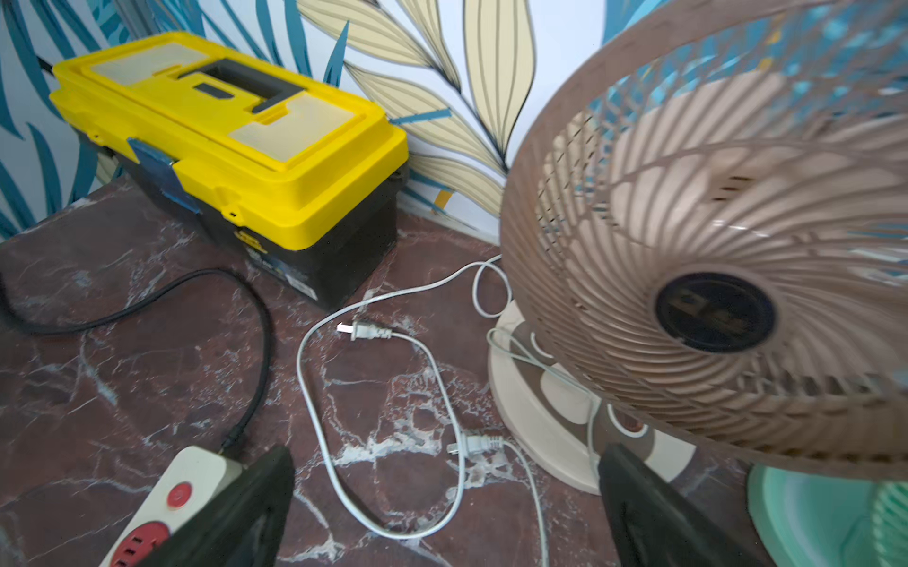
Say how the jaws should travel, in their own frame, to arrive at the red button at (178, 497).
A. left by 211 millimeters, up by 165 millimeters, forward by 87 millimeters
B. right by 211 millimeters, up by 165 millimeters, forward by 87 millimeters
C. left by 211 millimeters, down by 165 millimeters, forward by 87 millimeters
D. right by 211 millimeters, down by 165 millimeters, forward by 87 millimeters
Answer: C
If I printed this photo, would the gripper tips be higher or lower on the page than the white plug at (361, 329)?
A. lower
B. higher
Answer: A
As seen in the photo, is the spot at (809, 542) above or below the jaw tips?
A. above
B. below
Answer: B
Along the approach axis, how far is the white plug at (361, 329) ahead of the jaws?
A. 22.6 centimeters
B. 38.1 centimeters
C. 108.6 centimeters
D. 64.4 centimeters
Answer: A
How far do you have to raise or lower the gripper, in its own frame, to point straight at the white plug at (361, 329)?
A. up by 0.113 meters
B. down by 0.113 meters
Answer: B
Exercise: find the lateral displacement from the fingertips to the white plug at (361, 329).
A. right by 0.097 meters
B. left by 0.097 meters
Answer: B
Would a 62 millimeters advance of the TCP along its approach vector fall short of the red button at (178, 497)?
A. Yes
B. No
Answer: A
